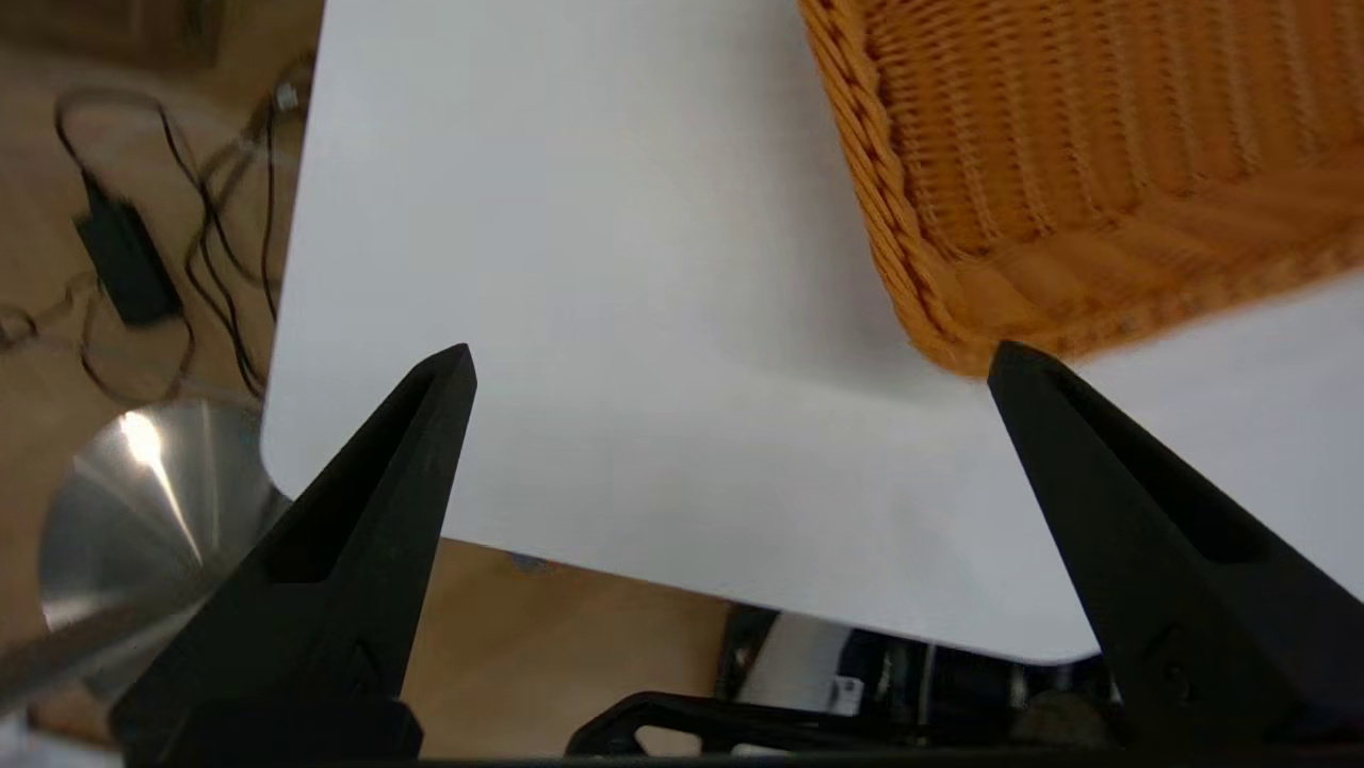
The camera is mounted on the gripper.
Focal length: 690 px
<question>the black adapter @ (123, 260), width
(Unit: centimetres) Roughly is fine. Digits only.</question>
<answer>10</answer>
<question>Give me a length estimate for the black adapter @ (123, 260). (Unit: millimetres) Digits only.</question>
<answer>261</answer>
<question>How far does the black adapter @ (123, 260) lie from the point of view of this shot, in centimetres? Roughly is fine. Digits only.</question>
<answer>106</answer>
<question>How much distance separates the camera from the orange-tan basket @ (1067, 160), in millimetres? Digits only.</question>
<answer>306</answer>
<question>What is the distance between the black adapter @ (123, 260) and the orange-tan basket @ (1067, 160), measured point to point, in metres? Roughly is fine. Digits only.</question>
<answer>1.30</answer>
